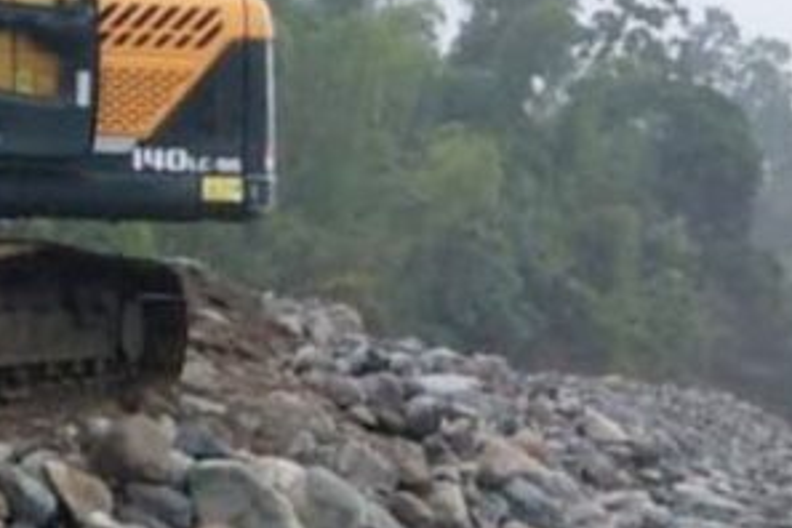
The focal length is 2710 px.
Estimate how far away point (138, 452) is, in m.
9.09
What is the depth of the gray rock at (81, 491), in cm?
868.4
